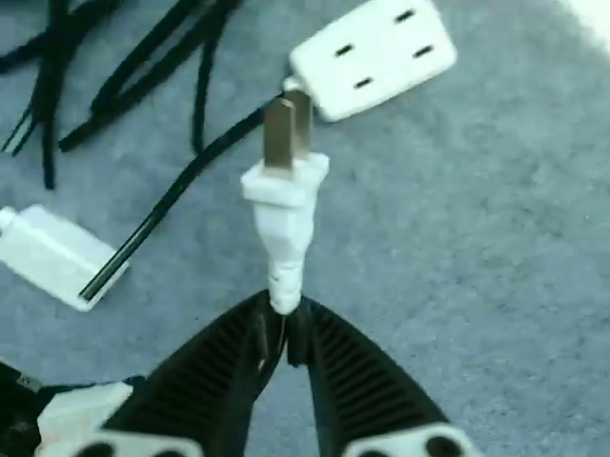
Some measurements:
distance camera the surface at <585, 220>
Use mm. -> 184 millimeters
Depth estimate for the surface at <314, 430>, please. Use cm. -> 26.5 centimeters
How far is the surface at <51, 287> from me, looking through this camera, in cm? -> 19.9 centimeters
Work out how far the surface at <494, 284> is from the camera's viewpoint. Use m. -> 0.203 meters
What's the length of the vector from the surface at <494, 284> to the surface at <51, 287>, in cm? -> 20.5 centimeters
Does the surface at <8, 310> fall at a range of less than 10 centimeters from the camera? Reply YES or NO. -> NO
